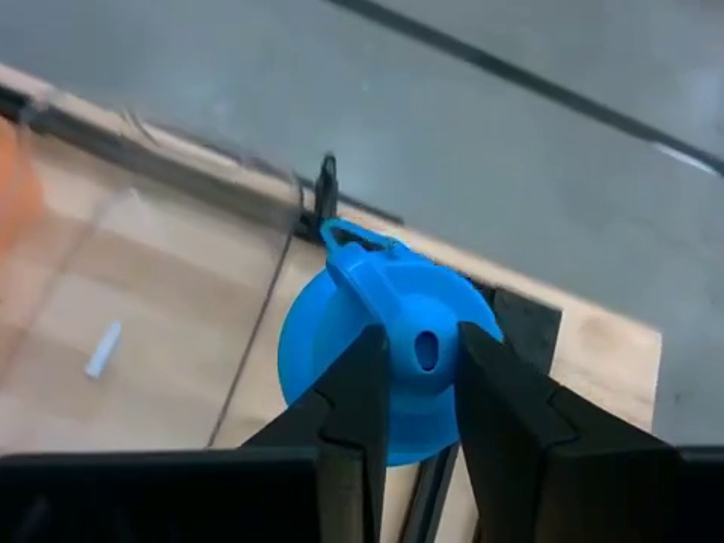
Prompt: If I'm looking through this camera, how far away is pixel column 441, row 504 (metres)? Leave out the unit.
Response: 0.345

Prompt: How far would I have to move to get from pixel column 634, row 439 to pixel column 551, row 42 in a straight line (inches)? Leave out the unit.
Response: 75.8

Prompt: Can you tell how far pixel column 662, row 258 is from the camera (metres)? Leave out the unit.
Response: 1.494

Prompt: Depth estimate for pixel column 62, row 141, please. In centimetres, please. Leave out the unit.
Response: 39.3

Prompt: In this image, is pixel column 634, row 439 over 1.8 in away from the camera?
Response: yes

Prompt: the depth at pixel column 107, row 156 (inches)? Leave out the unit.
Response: 15.6

